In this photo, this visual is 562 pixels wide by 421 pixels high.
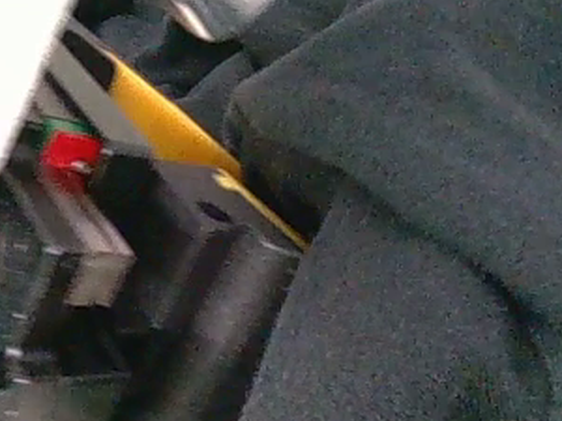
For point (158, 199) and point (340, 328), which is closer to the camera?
point (340, 328)

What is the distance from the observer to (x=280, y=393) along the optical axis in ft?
0.28

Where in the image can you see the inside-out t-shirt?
[551, 227]

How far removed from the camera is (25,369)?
94 mm

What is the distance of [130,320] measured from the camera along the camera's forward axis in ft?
0.37

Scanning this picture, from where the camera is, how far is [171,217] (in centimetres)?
11.1

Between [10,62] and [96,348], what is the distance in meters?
0.04

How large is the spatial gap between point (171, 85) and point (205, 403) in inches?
7.65

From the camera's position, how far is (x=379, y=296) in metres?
0.10

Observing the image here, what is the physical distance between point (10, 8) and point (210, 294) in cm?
4.9

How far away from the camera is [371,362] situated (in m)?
0.09

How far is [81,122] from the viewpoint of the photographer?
0.11m

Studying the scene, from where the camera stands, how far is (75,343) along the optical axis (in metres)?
0.10

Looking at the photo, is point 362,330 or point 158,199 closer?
point 362,330

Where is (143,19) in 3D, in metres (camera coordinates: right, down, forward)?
(-0.066, -0.090, 0.356)

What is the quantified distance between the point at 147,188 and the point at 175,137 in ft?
0.16

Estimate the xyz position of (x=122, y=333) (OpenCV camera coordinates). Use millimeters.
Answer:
(-24, 19, 110)
